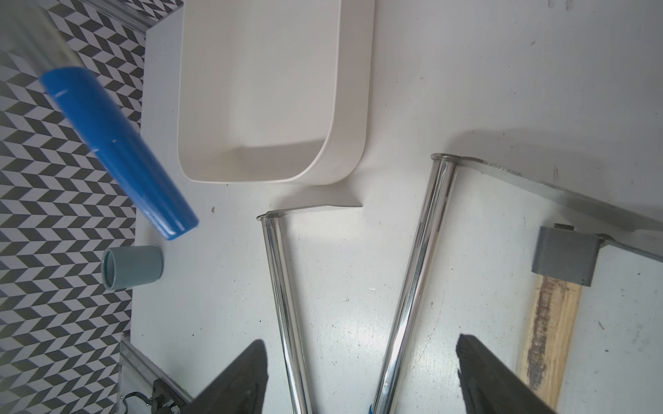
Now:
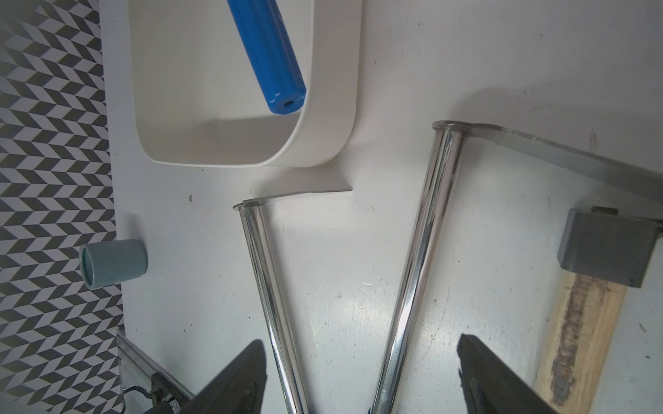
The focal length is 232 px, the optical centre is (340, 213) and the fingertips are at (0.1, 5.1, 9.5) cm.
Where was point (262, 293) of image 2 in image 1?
[276, 296]
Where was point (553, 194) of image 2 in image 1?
[527, 214]
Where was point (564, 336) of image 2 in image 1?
[536, 328]
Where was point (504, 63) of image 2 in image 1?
[487, 112]
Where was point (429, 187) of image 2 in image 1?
[427, 207]
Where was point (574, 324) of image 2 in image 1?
[543, 318]
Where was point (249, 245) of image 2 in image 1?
[267, 251]
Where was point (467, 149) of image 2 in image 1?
[458, 176]
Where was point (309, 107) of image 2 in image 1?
[331, 137]
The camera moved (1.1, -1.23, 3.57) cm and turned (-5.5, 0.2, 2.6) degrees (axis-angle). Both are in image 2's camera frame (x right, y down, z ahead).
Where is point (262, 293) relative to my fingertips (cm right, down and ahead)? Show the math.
Match in image 1: (276, 296)
Lens distortion: small
Corrected for the turn = (276, 296) rotated by (5.5, -0.2, -2.6) degrees = (280, 274)
Parallax in y = 274 - 293 = -19 px
Pixels from centre = 274 - 213 = 61 px
Depth = (focal length * move down - pixels from centre * move ahead) / parallax = (232 * (-1.23) - 61 * 3.57) / (-19) = (-285.36 - 217.77) / (-19) = -503.13 / (-19) = 26.5 cm
Right of the camera: about -8.9 cm
Down from the camera: about 8.6 cm
From the fingertips = (right, down, depth) - fingertips = (-8.9, 8.6, 26.5) - (0.1, 5.1, 9.5) = (-9.0, 3.5, 17.0) cm
Between the fingers? no
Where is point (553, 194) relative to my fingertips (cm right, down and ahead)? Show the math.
Match in image 1: (527, 214)
Lens distortion: small
Corrected for the turn = (527, 214) rotated by (5.5, -0.2, -2.6) degrees = (526, 183)
Parallax in x = 526 - 553 = -27 px
Pixels from centre = 526 - 340 = 186 px
Depth = (focal length * move right - pixels from centre * move ahead) / parallax = (232 * 1.1 - 186 * 3.57) / (-27) = (255.2 - 664.02) / (-27) = -408.82 / (-27) = 15.1 cm
Right of the camera = (x - centre x) * depth / focal length = (553 - 340) * 15.1 / 232 = 13.9 cm
Down from the camera = (y - centre y) * depth / focal length = (194 - 213) * 15.1 / 232 = -1.2 cm
From the fingertips = (right, down, depth) - fingertips = (13.9, -1.2, 15.1) - (0.1, 5.1, 9.5) = (13.8, -6.3, 5.6) cm
Between the fingers? no
